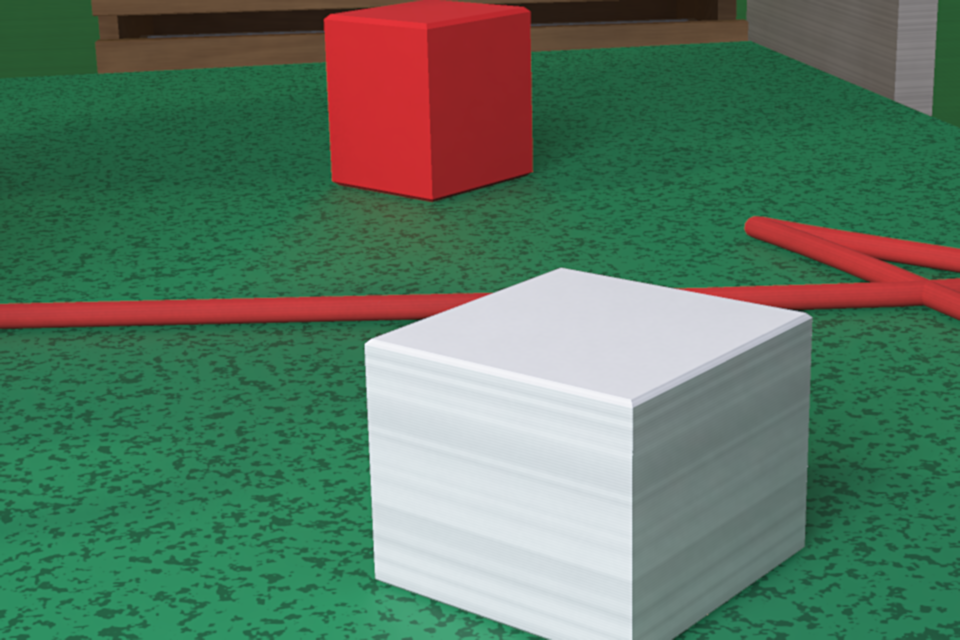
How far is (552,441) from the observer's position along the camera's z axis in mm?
209

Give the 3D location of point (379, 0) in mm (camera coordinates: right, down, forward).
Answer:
(-80, -254, 1379)

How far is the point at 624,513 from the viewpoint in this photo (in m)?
0.20

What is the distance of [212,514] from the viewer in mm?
259

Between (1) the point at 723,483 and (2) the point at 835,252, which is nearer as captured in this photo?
(1) the point at 723,483

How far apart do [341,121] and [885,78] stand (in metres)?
1.37

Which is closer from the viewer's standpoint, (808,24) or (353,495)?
(353,495)

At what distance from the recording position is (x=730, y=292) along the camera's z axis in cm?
34.8

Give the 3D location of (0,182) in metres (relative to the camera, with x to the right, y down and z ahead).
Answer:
(-0.134, -0.039, 0.486)

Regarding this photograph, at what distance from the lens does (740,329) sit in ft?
0.74

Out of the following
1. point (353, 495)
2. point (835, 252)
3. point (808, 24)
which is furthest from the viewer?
point (808, 24)

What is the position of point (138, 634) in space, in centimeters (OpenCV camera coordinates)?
(-4.4, 4.0, 22.3)

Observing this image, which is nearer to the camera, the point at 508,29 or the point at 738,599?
the point at 738,599

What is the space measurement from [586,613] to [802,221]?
0.744 feet

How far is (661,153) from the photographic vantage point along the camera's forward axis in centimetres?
50.2

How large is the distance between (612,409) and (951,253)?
19.3 centimetres

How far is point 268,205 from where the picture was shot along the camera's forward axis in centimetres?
45.1

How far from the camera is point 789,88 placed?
23.68 inches

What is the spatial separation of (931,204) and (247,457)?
0.22m

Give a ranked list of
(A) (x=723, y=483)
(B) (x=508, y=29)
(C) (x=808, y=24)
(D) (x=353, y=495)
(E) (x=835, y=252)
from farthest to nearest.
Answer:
(C) (x=808, y=24) → (B) (x=508, y=29) → (E) (x=835, y=252) → (D) (x=353, y=495) → (A) (x=723, y=483)

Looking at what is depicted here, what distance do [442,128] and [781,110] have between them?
0.523 feet

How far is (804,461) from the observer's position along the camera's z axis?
0.24m

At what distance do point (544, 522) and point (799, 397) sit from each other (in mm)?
43
